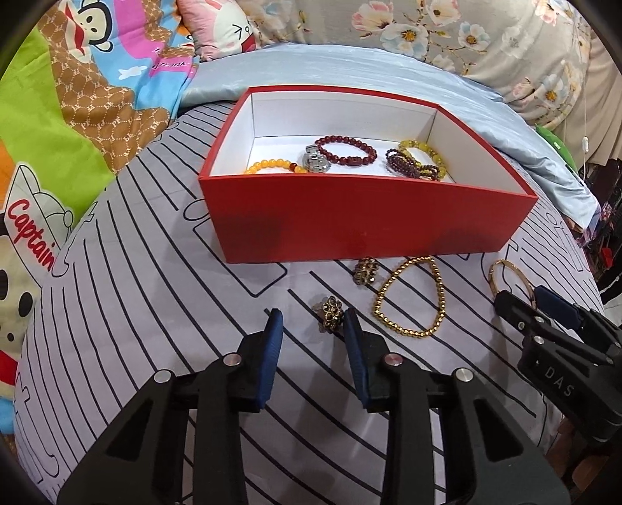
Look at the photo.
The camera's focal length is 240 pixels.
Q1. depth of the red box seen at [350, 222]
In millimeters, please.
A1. 125

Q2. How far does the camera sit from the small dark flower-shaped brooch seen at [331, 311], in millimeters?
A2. 125

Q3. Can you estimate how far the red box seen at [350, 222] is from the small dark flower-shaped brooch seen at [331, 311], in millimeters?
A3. 49

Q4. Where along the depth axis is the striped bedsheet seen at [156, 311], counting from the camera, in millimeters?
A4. 123

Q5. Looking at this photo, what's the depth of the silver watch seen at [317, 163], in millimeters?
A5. 198

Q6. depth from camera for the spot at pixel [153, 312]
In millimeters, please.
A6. 122

